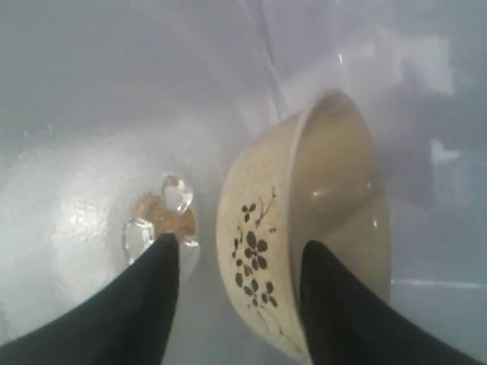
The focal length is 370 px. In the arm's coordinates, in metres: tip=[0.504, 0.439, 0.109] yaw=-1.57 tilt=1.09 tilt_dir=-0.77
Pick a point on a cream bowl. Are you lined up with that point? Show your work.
Cream bowl: at (335, 190)
Where the gripper would land, going straight down: (240, 266)
Error right in the image ~ 0.086 m
Error up in the image ~ 0.045 m
Image right, in the arm's axes = (cos(yaw), sin(yaw)) = (cos(-1.57), sin(-1.57)) = (0.001, -1.000)
Image up, in the arm's axes = (-sin(yaw), cos(yaw)) = (1.000, 0.001)
Move = error right * image right + error up * image up = 0.086 * (0.001, -1.000) + 0.045 * (1.000, 0.001) = (0.045, -0.086) m
Target = tip + move = (0.504, 0.439) + (0.045, -0.086) = (0.549, 0.353) m
Distance to move = sqrt(0.045**2 + (-0.086)**2) = 0.097 m
Lined up (within 0.02 m)? 0.097 >= 0.02, so no
